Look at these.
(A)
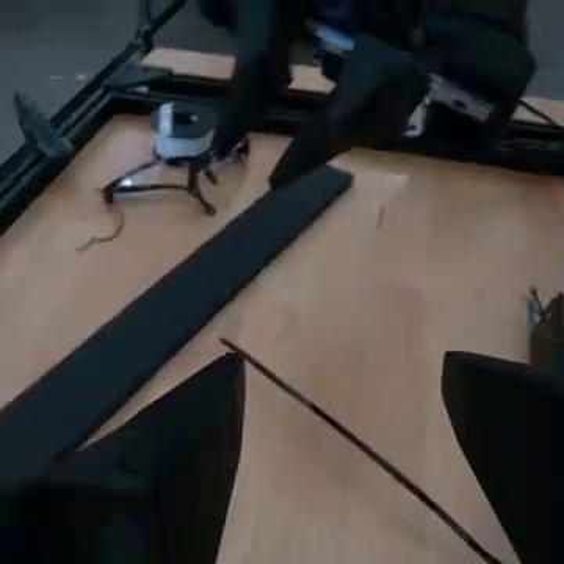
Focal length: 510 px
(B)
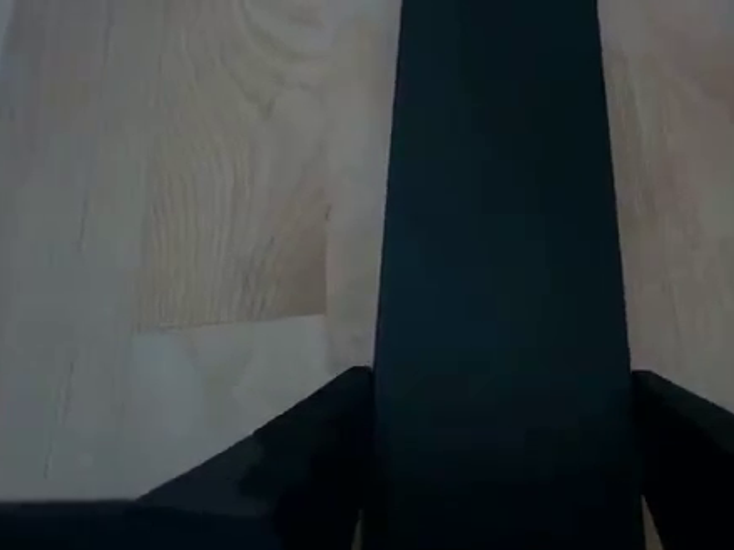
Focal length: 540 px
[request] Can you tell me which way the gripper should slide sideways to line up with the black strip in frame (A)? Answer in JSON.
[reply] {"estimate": "left"}
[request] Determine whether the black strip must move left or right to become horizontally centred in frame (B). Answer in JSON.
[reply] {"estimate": "left"}
